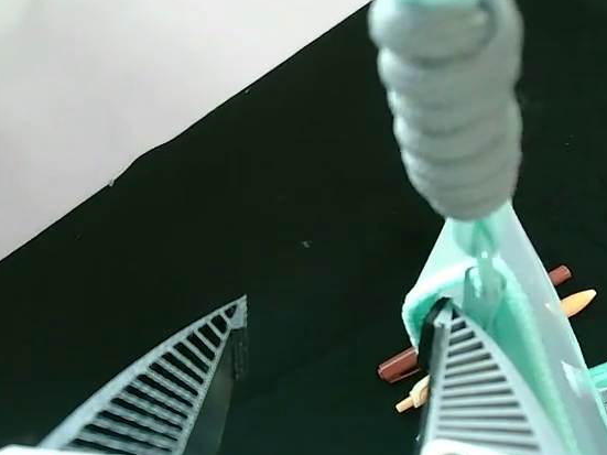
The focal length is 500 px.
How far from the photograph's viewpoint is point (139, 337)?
38.2 centimetres

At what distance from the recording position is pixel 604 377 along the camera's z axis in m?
0.287

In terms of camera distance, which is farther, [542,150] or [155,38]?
[155,38]

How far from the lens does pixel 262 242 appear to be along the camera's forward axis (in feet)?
1.253

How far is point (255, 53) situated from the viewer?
450 mm

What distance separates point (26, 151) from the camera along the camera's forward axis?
48.3 cm

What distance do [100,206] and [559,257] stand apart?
1.183 feet

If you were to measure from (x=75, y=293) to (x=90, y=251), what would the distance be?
0.037 meters

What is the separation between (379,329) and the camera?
1.100 feet

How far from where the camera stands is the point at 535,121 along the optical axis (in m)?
0.357

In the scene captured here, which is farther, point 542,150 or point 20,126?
point 20,126

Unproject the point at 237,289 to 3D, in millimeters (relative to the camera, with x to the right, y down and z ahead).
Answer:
(-50, 46, 374)

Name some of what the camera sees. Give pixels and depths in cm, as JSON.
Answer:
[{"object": "orange-tipped pencil", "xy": [581, 300], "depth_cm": 30.9}, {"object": "brown pen", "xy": [400, 364], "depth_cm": 32.2}, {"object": "black table", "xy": [274, 174], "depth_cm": 40.0}]

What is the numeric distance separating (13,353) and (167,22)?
33.3 cm

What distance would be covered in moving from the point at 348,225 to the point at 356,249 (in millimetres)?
20

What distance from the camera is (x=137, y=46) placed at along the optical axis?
48.8 cm

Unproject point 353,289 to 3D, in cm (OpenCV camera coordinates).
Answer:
(3.4, 4.3, 35.0)
